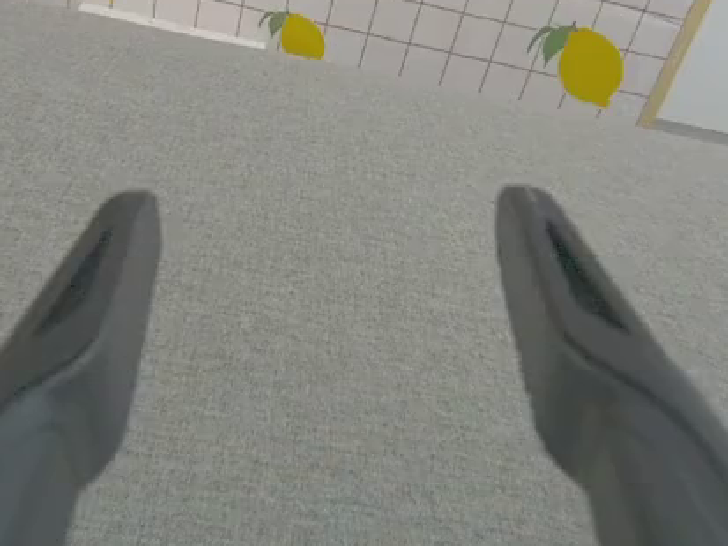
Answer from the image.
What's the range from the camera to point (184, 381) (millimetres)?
255
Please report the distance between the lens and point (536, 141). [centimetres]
44.0
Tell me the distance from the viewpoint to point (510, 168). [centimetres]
40.3
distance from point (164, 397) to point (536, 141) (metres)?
0.261
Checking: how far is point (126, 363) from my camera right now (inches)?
3.5
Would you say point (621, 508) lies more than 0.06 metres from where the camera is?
yes
